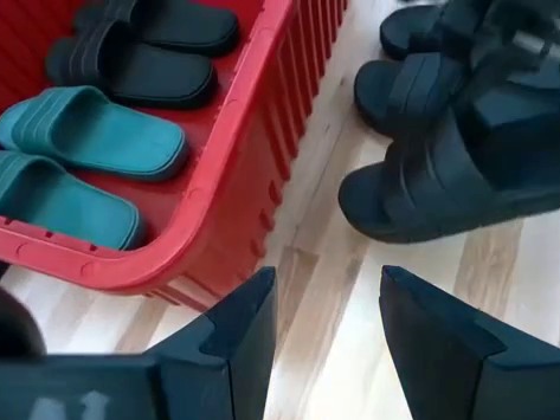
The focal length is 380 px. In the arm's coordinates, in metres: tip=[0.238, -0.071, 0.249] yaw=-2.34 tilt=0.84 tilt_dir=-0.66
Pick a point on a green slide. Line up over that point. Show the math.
Green slide: at (13, 183)
Spot straight below the gripper: (348, 375)
Offset right in the picture ≈ -0.346 m
Offset up in the picture ≈ 0.192 m
Picture right, in the arm's axes = (cos(yaw), sin(yaw)) = (cos(-2.34), sin(-2.34)) = (-0.696, -0.718)
Picture up, in the arm's axes = (-sin(yaw), cos(yaw)) = (0.718, -0.696)
Move = offset right · picture right + offset up · picture up = -0.346 · (-0.696, -0.718) + 0.192 · (0.718, -0.696) = (0.379, 0.115) m
New position = tip + move = (0.238, -0.071) + (0.379, 0.115) = (0.617, 0.044) m
Distance to move = √(0.379² + 0.115²) = 0.396 m
Lined up before moving (within 0.02 m)? 0.396 ≥ 0.02, so no
